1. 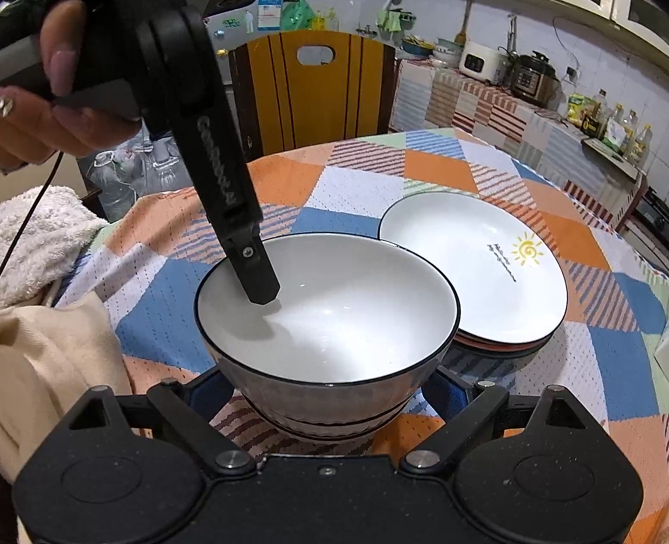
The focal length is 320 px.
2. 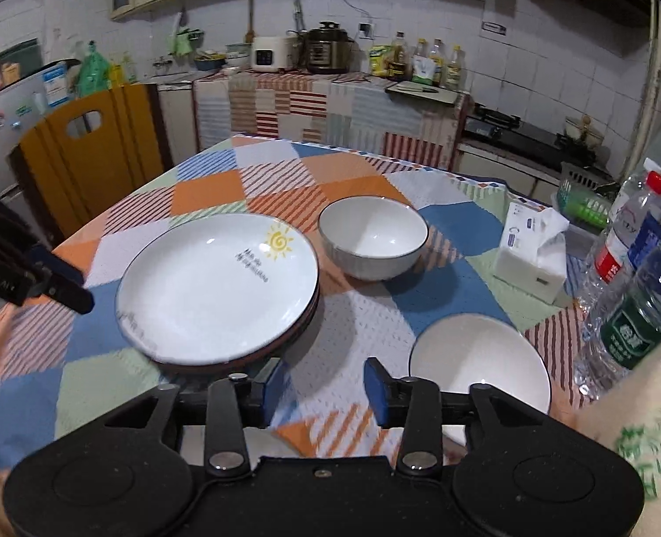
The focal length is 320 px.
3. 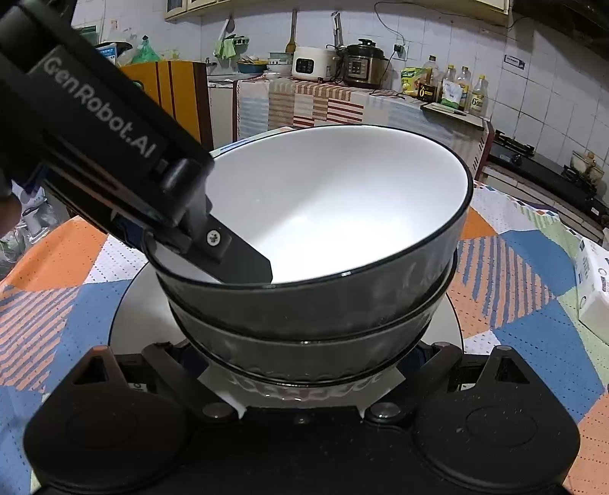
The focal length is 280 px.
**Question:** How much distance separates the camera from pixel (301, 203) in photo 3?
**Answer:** 148 mm

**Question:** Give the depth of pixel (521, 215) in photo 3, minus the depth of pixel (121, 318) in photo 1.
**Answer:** 104 mm

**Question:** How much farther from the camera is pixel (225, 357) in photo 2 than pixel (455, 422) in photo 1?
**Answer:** 157 mm

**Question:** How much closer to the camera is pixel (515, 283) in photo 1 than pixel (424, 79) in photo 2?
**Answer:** 1037 mm

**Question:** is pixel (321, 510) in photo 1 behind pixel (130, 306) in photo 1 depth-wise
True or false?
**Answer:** false

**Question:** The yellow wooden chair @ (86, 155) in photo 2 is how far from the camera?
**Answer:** 557 mm

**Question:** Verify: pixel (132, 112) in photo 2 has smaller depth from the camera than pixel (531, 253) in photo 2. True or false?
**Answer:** false

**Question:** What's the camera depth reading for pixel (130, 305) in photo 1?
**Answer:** 270 mm

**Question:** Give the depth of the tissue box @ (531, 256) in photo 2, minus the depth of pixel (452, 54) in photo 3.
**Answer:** -687 mm

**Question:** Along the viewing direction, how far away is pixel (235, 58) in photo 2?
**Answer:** 1549 mm

